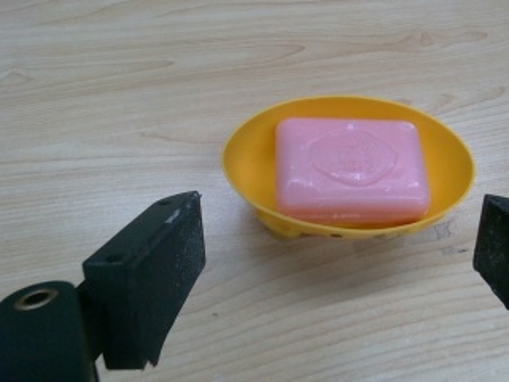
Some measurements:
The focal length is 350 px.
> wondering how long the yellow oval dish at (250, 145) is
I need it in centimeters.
13
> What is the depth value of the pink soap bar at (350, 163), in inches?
7
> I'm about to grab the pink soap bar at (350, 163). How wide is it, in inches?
3
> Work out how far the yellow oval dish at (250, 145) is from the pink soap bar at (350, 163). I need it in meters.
0.05
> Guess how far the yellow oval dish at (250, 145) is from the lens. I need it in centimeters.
18
